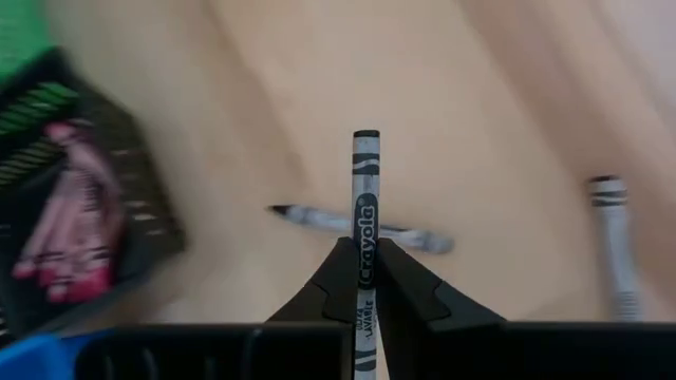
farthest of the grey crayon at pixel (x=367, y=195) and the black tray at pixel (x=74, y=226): The black tray.
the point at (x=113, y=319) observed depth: 196 mm.
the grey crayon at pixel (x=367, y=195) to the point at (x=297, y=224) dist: 82 mm.
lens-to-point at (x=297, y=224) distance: 180 mm.
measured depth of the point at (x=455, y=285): 165 mm.
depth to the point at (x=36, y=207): 206 mm.
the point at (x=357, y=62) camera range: 180 mm.
